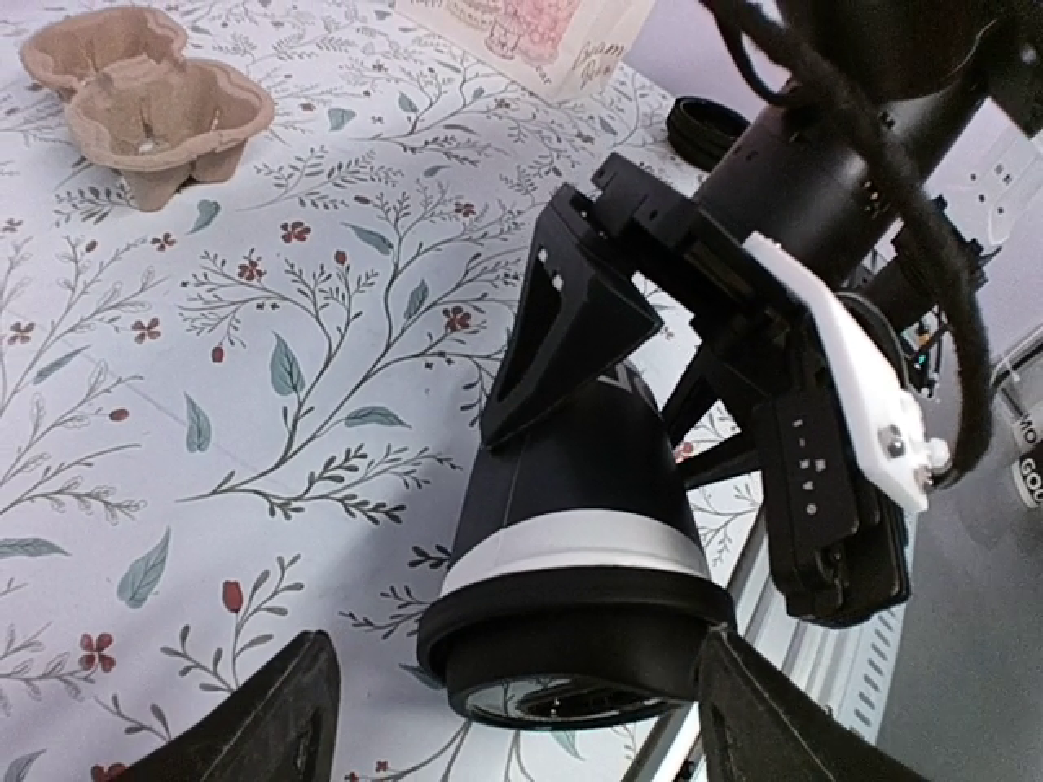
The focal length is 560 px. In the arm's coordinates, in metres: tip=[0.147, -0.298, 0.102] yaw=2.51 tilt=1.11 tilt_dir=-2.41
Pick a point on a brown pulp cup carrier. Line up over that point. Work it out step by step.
Brown pulp cup carrier: pixel (154, 114)
Spot straight below the gripper: (467, 677)
Error right in the picture ≈ -0.189 m
Error up in the picture ≈ 0.253 m
Picture right, in the arm's axes = (cos(yaw), sin(yaw)) = (cos(2.51), sin(2.51)) = (-0.807, 0.590)
Picture up, in the arm's axes = (-sin(yaw), cos(yaw)) = (-0.590, -0.807)
Move = error right * picture right + error up * picture up = -0.189 * (-0.807, 0.590) + 0.253 * (-0.590, -0.807) = (0.003, -0.316) m
Target = tip + move = (0.147, -0.298) + (0.003, -0.316) = (0.150, -0.614) m
Distance to move = sqrt(0.003^2 + (-0.316)^2) = 0.316 m
Lined up to begin with (within 0.02 m)? 0.316 >= 0.02, so no
